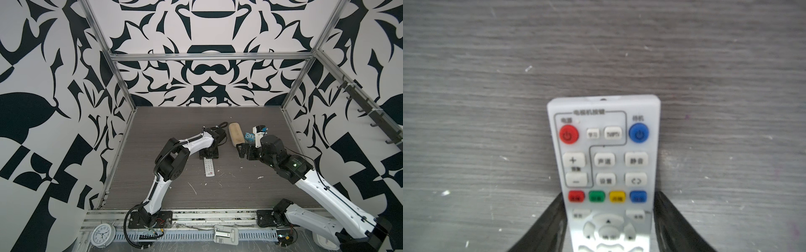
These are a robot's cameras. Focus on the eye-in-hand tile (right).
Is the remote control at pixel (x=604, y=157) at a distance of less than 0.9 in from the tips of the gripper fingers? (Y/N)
N.

